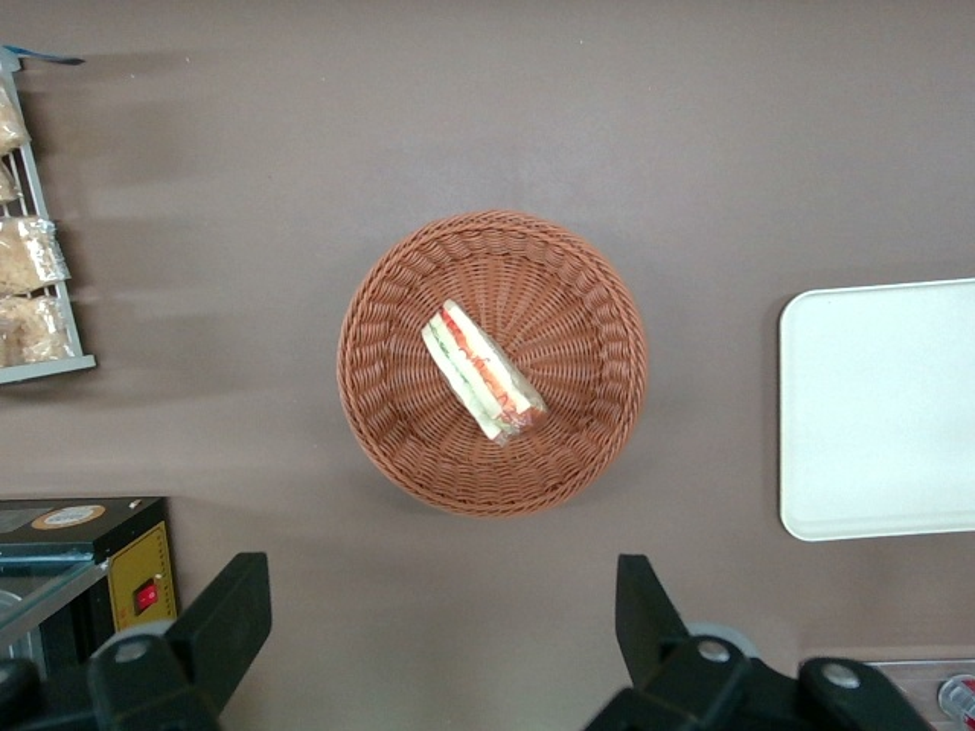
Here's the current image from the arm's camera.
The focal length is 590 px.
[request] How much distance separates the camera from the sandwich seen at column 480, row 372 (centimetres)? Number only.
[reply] 52.1
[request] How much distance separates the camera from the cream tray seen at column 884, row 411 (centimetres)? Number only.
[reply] 61.2
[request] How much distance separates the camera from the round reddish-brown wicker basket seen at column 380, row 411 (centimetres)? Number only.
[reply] 59.6
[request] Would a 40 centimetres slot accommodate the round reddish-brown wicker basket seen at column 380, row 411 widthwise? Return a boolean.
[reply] True
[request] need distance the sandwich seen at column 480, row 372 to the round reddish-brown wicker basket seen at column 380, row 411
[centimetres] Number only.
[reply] 13.3
